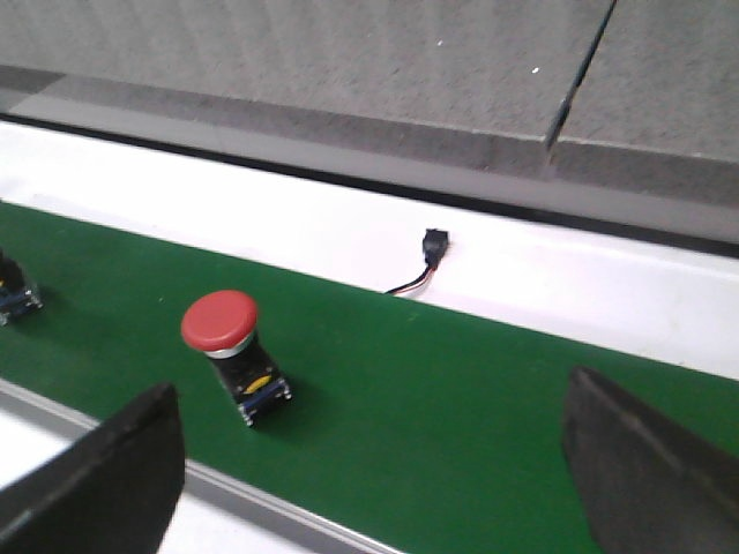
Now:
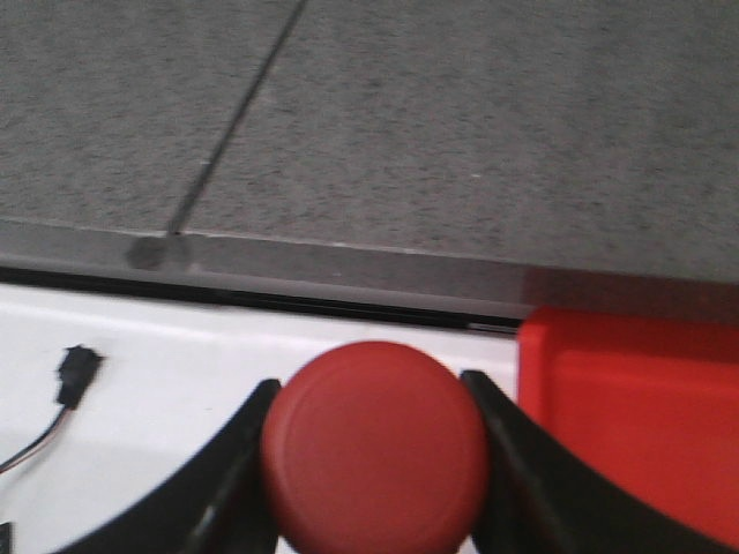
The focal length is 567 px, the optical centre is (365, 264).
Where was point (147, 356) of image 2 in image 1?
[482, 246]
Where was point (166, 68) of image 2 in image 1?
[518, 43]
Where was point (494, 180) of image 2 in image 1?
out of view
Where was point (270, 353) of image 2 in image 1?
[587, 257]
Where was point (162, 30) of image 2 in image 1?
[507, 20]
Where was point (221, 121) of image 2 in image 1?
[573, 76]
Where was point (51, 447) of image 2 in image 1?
[417, 291]
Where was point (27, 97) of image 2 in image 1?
[410, 54]
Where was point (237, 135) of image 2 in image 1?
[589, 85]
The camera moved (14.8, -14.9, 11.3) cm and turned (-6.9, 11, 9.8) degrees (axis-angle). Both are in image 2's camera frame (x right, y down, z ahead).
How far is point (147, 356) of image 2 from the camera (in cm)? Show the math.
Same point in image 1: (482, 246)
Lens distortion: small
With the camera's turn undone = (482, 246) rotated by (6.9, -11, -9.8) degrees = (362, 168)
Parallax in x = 362 − 147 = 215 px
Pixels from centre = 362 − 365 = -3 px
Depth = (focal length × move right − pixels from centre × move ahead) / parallax = (567 × 14.8 − (-3) × 11.3) / 215 = (8391.6 − (-33.9)) / 215 = 8425.5 / 215 = 39.2 cm
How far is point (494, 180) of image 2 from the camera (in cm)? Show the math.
Same point in image 1: out of view, so can't triangulate
Estimated depth ≈ 33.0 cm
